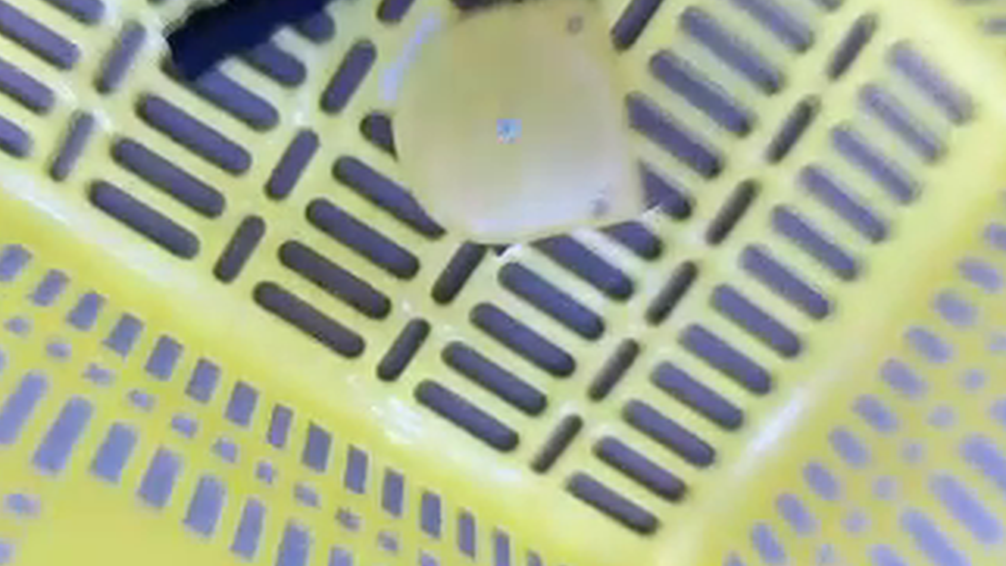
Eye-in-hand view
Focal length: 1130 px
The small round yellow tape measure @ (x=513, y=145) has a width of 5.6 centimeters.
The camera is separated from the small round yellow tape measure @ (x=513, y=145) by 27.2 centimeters.
